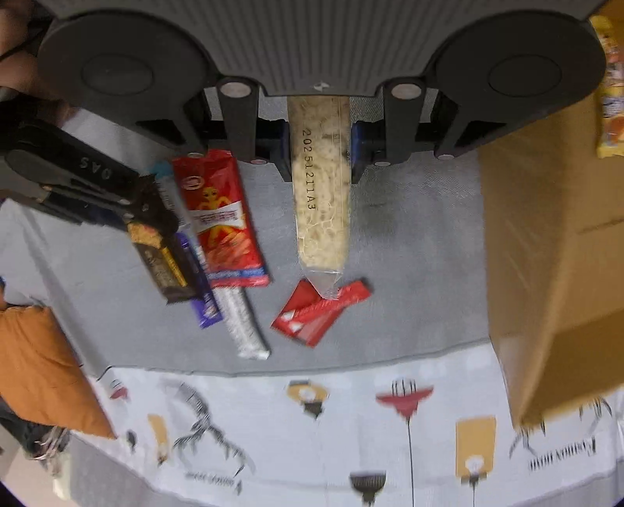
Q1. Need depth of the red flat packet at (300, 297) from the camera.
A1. I'd say 29.4 cm.

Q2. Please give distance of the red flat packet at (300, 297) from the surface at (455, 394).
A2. It comes to 25.3 cm.

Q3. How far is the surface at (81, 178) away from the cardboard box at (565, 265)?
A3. Estimated: 25.8 cm.

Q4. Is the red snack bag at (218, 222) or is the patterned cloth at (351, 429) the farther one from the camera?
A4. The patterned cloth is deeper.

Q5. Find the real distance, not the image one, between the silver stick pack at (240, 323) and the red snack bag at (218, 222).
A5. Around 13.2 cm, point to point.

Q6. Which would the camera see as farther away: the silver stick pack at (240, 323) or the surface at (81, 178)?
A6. It would be the silver stick pack at (240, 323).

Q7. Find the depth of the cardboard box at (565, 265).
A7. Maybe 9.9 cm.

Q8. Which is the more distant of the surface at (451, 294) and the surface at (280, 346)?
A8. I think the surface at (280, 346).

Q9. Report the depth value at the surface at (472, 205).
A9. Depth: 22.4 cm.

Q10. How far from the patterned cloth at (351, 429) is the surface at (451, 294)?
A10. Looks like 25.4 cm.

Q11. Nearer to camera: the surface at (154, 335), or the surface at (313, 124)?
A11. That would be the surface at (313, 124).

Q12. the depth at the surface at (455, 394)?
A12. Depth: 32.1 cm.

